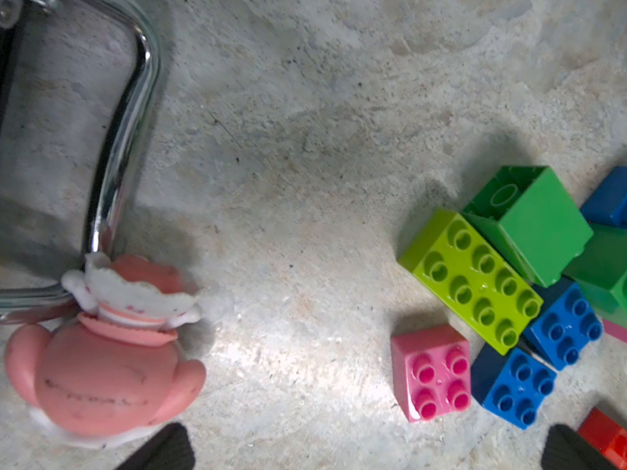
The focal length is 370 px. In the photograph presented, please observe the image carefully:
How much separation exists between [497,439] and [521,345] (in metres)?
0.05

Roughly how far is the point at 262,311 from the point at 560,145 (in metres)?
0.16

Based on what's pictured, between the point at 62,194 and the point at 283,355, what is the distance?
102 mm

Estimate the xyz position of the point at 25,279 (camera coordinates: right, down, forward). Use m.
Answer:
(-0.103, 0.015, 0.153)

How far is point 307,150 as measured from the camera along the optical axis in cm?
15.6

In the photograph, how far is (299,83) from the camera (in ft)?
0.50

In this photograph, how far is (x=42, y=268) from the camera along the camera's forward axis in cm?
15.3

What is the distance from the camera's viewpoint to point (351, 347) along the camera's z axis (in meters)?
0.17

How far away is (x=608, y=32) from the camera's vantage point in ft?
0.54

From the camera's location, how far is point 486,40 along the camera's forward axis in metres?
0.16

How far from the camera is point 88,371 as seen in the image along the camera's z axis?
0.414 feet

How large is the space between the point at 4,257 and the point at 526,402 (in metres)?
0.22

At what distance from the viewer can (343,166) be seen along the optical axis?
15.9cm

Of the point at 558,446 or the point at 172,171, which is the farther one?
the point at 172,171

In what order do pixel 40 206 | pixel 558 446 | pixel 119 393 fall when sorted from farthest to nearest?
pixel 40 206, pixel 119 393, pixel 558 446

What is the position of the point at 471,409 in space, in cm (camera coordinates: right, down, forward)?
(8.4, 8.6, 19.0)

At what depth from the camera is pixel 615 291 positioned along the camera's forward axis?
0.473 ft

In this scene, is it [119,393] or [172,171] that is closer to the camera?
[119,393]

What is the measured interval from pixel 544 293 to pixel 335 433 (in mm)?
120

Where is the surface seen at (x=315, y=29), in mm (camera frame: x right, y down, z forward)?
(2, -77, 148)

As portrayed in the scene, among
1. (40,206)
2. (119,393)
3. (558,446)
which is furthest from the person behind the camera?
(40,206)

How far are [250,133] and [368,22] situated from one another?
0.07 meters

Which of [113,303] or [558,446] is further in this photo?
[113,303]
